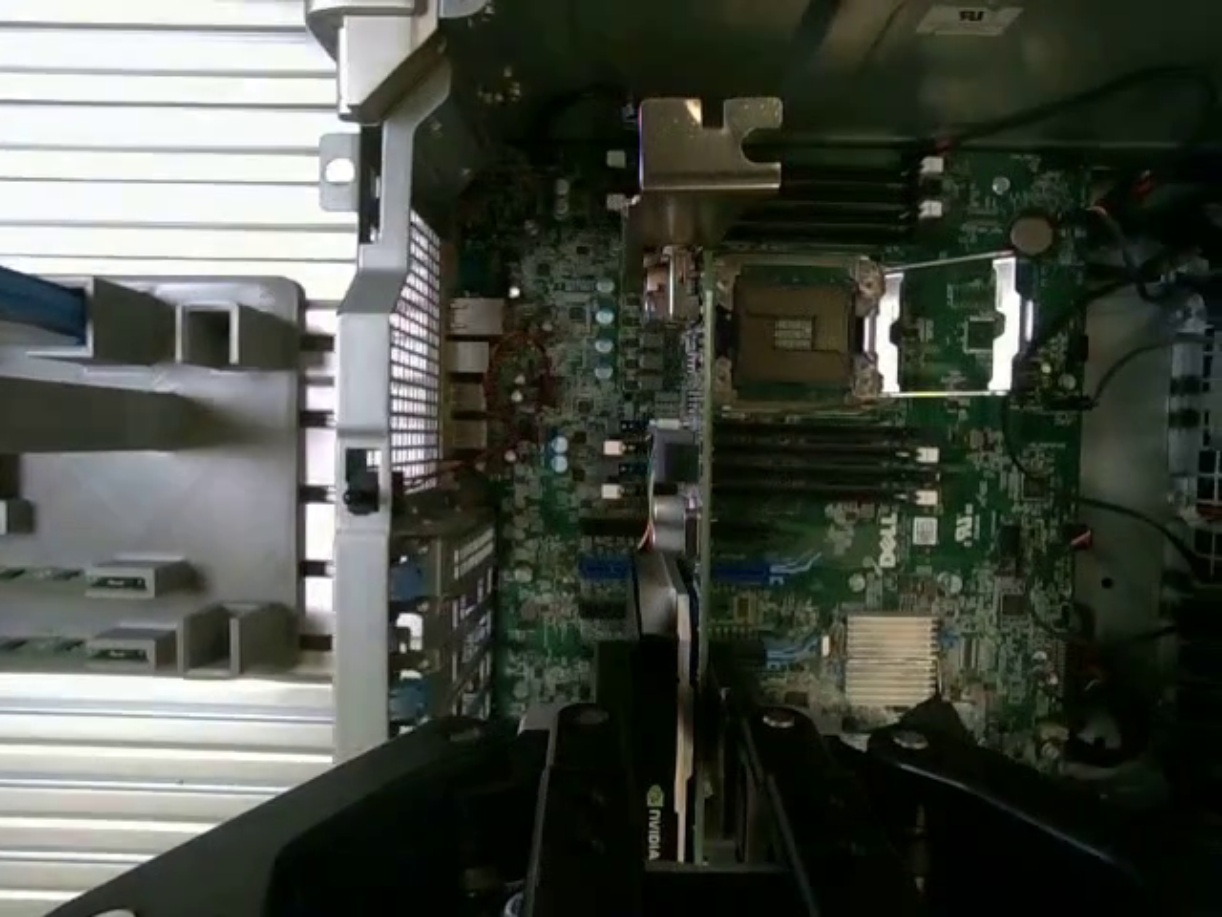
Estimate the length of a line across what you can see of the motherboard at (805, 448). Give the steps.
Real span ≈ 29.6 cm
Edges: (466, 433), (1078, 461)
Span in the image = √((1078 - 466)² + (461 - 433)²) = 613 px
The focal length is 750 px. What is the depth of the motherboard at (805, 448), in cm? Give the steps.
Depth = focal length × real span / span in the image = 750 × 29.6 / 613 = 36.2 cm
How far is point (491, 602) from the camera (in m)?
0.365
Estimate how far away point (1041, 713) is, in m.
0.367
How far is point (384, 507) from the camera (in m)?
0.222
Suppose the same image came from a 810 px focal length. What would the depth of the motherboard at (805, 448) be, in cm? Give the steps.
Depth = focal length × real span / span in the image = 810 × 29.6 / 613 = 39.1 cm
